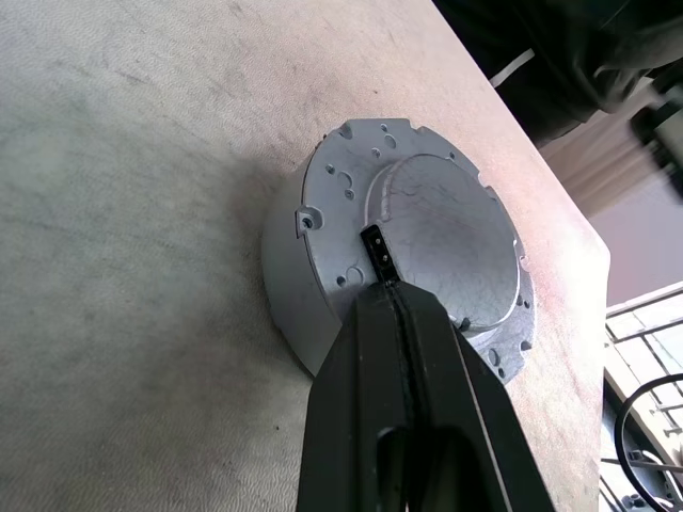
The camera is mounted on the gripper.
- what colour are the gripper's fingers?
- the gripper's fingers are black.
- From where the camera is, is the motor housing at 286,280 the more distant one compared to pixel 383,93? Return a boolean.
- false
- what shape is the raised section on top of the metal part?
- round, like a flat disc
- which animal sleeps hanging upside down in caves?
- many bats sleep hanging upside down in caves.
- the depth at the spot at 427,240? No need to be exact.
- about 12 cm
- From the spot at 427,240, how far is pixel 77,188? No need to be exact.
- about 9 cm
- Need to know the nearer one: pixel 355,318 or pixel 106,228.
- pixel 355,318
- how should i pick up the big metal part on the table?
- get a firm grip on opposite sides of its outer wall and lift it slowly, since it could be heavy.
